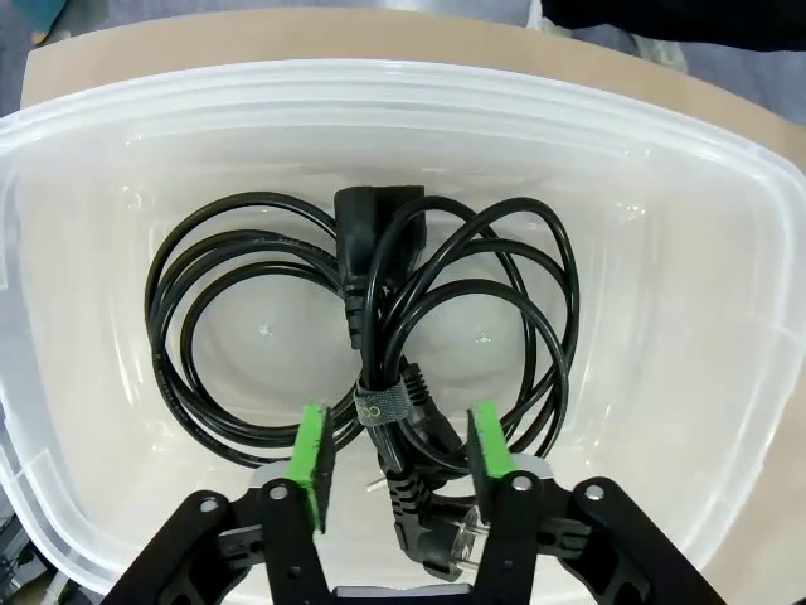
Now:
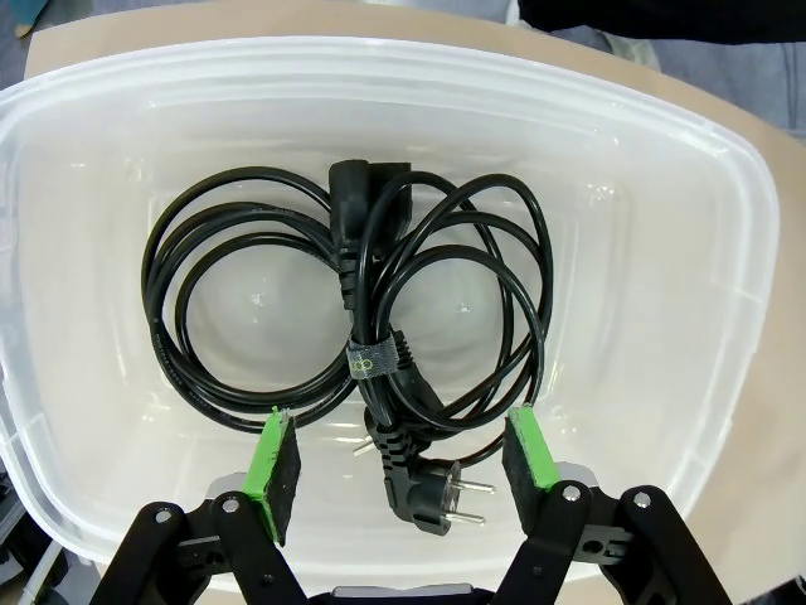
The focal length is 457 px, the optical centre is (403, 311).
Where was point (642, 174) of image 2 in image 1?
[676, 194]
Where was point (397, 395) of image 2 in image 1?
[408, 439]
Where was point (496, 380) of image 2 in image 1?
[517, 415]
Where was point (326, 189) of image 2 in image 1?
[332, 215]
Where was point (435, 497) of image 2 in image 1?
[445, 543]
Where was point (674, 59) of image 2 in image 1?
[700, 56]
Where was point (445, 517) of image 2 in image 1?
[455, 565]
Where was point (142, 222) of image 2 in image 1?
[143, 250]
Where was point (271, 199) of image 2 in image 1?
[275, 226]
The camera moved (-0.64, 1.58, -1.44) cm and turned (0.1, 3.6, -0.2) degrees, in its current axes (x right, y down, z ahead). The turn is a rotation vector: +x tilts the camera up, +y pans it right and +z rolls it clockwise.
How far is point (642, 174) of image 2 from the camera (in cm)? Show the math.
Match in image 1: (676, 194)
Lens distortion: too large to triangulate
Estimated depth ≈ 20.0 cm
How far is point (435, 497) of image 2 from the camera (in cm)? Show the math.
Match in image 1: (445, 543)
Lens distortion: too large to triangulate
Estimated depth ≈ 18.9 cm
